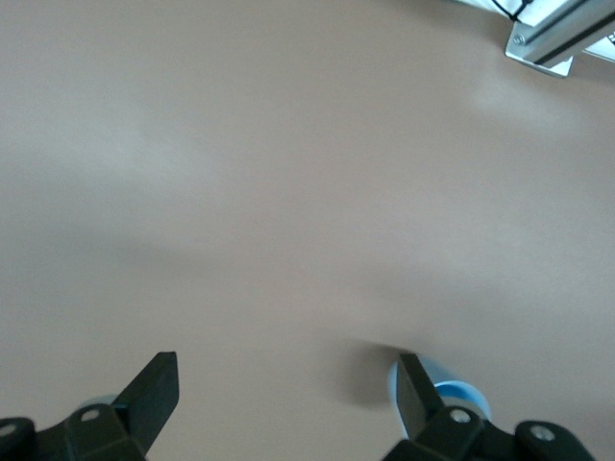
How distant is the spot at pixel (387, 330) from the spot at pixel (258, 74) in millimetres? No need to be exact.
332
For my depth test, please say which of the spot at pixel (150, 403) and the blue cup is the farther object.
blue cup
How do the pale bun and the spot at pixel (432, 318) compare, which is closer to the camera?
No pale bun visible.
